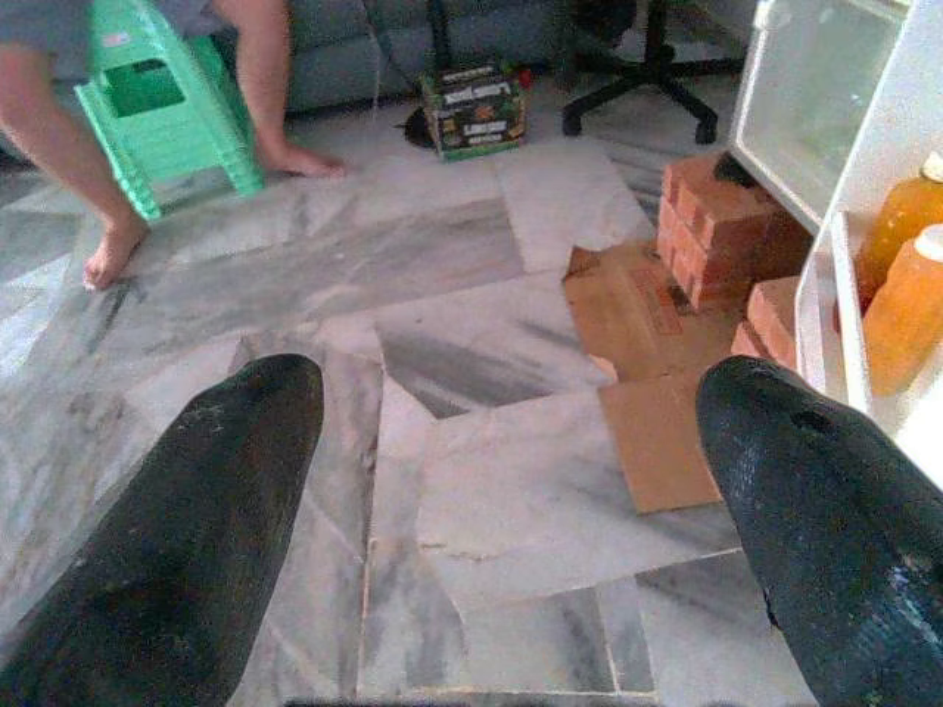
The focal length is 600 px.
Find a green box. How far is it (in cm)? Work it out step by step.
Position in the image: (476, 117)
Opposite edges: (427, 119), (523, 102)
Apparent span = √((523 - 427)² + (119 - 102)²) = 97 px
Physical span ≈ 23.8 cm
Depth = focal length · physical span / apparent span = 600 · 23.8 / 97 = 147.2 cm
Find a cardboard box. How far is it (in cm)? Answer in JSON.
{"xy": [634, 317], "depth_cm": 106.0}
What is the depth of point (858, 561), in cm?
6.1
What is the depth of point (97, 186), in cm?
129.3
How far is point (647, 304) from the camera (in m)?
1.074
